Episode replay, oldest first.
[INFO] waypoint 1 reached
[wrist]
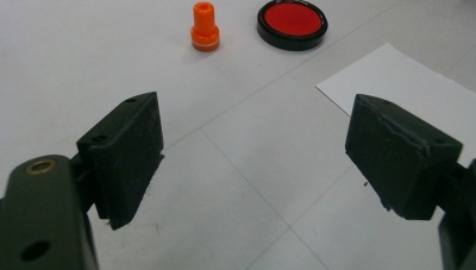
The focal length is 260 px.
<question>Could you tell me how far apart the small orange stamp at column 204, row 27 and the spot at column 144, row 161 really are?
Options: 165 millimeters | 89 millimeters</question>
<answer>165 millimeters</answer>
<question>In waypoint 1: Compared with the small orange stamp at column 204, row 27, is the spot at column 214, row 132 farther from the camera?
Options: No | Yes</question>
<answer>No</answer>
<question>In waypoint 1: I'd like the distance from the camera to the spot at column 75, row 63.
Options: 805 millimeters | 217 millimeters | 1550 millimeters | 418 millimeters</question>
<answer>217 millimeters</answer>
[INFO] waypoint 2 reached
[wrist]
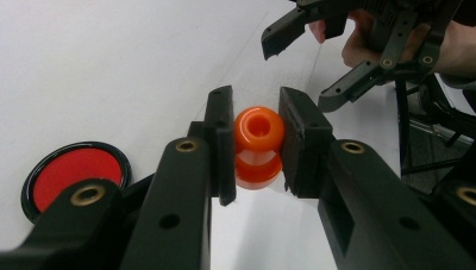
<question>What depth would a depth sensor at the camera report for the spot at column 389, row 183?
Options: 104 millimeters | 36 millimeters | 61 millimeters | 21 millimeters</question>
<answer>61 millimeters</answer>
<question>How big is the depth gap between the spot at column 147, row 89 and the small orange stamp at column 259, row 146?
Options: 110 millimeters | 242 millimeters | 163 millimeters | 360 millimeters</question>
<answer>163 millimeters</answer>
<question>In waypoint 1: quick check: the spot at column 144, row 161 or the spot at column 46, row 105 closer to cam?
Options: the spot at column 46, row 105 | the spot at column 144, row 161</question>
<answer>the spot at column 144, row 161</answer>
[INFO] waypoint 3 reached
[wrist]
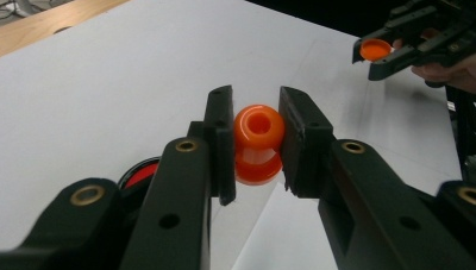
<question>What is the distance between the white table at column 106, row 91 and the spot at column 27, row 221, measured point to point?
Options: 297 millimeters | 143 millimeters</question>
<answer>143 millimeters</answer>
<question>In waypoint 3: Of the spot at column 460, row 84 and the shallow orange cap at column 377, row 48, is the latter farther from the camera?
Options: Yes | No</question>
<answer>No</answer>
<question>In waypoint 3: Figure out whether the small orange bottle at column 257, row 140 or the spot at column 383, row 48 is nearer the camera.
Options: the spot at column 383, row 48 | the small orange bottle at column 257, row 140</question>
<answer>the small orange bottle at column 257, row 140</answer>
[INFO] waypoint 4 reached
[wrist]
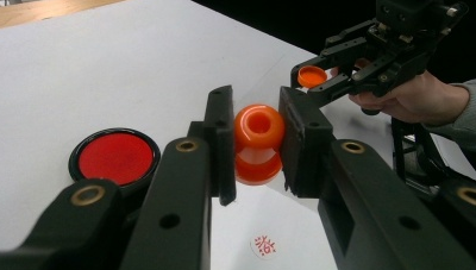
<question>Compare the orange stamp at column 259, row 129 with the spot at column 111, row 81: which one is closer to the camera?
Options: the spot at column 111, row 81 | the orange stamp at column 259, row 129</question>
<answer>the orange stamp at column 259, row 129</answer>
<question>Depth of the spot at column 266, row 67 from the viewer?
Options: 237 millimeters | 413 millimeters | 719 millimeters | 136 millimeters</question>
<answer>413 millimeters</answer>
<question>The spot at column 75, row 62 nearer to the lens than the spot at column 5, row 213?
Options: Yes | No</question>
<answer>No</answer>
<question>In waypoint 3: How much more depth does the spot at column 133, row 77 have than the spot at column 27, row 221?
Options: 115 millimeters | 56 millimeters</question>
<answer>115 millimeters</answer>
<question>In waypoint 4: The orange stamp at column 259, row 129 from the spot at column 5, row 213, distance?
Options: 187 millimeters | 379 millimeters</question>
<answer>187 millimeters</answer>
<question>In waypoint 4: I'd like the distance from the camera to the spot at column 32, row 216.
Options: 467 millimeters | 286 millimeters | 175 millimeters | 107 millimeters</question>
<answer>175 millimeters</answer>
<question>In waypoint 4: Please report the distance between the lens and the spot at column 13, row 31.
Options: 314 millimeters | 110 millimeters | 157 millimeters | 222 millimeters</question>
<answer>314 millimeters</answer>
